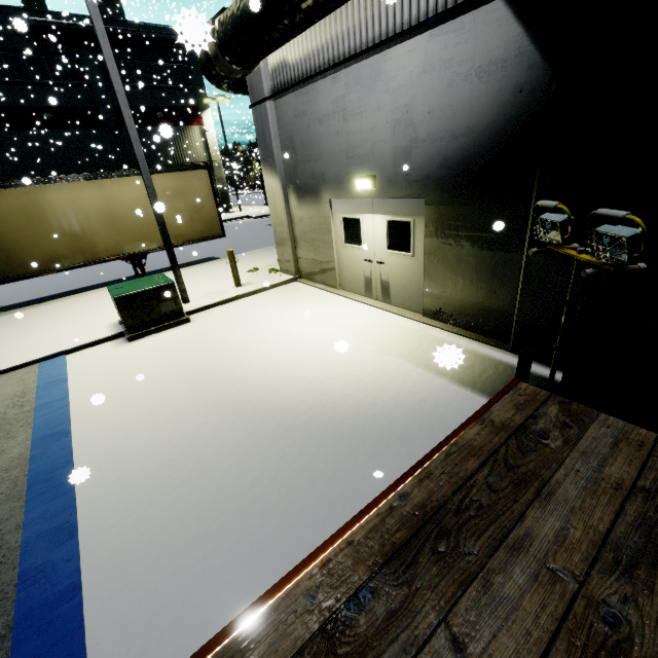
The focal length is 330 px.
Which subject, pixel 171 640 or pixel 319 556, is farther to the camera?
pixel 171 640

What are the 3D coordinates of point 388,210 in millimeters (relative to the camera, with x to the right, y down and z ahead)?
(1296, -2603, 7211)

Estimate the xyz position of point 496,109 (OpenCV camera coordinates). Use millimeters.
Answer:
(2466, -3240, 4855)

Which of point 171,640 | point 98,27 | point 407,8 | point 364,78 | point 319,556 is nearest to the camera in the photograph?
point 319,556

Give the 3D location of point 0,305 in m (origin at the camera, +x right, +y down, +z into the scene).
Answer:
(-12.51, -0.88, 12.53)

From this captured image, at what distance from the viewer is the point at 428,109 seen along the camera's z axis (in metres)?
5.65

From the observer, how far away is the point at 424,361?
583cm

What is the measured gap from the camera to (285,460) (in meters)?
4.15

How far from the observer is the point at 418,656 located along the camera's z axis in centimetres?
85

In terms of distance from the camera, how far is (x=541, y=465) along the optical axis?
1316 millimetres

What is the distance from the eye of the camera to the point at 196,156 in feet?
102

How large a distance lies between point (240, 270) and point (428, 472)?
11.9 m

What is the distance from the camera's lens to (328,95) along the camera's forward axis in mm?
7301

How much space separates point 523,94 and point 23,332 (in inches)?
482

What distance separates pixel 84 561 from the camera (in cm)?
326

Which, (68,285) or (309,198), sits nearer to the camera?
(309,198)

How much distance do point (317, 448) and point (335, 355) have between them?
234 centimetres

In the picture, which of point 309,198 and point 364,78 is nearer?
point 364,78

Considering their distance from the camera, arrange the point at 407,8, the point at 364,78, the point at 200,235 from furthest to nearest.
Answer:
the point at 200,235, the point at 364,78, the point at 407,8

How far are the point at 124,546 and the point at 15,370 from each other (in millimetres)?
6198

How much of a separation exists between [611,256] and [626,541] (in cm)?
214

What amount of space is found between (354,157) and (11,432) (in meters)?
8.11

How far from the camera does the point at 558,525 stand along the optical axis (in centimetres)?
110
